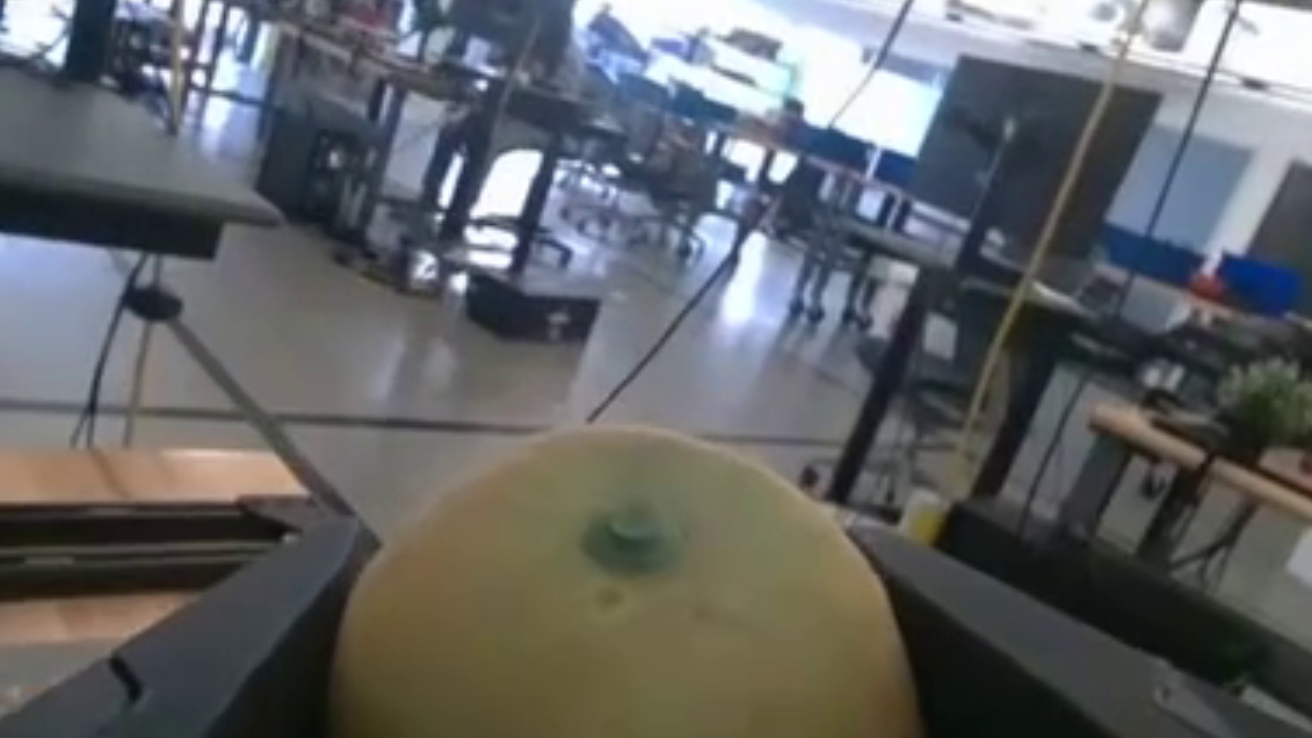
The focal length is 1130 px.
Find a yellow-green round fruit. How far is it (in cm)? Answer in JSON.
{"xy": [624, 697], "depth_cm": 7.7}
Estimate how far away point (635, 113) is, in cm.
519.4
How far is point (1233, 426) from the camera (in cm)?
236.0
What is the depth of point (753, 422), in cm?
438.9
